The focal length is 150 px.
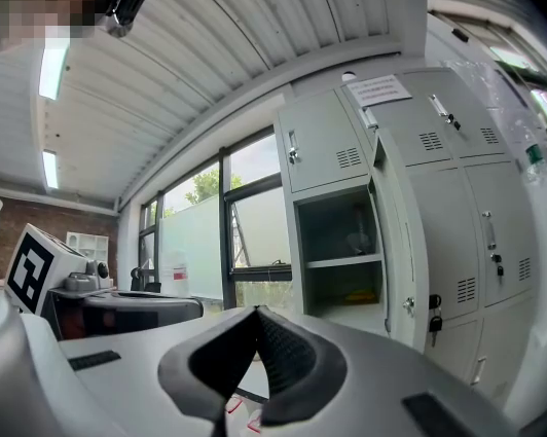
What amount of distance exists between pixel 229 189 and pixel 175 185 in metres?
1.270

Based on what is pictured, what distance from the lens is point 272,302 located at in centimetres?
137.0

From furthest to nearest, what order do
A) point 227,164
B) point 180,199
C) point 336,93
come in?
point 180,199
point 227,164
point 336,93

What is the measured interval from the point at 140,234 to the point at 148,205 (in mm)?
648

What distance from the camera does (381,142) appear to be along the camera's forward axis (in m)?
0.212

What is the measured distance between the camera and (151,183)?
2.122 metres

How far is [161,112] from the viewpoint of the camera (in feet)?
4.420

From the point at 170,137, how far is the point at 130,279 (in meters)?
2.670

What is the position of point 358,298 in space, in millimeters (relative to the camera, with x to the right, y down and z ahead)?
(389, 355, 610)

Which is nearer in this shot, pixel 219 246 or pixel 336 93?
pixel 336 93

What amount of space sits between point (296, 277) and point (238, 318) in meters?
0.411

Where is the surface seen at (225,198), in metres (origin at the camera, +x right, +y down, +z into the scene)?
(-0.505, -0.212, 1.594)

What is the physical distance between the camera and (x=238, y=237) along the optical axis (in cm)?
161.2

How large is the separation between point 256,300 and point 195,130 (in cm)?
200.0

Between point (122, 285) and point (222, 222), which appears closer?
point (222, 222)

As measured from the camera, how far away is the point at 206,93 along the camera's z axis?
1310 mm

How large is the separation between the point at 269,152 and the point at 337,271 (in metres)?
1.336

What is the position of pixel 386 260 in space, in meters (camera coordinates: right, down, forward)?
(0.312, 0.111, 0.372)

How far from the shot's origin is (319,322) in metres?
0.079

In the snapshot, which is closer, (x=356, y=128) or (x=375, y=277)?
(x=356, y=128)

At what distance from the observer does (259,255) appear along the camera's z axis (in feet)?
4.978

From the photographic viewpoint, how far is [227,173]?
67.82 inches

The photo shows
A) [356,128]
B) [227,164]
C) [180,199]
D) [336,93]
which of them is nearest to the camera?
[356,128]
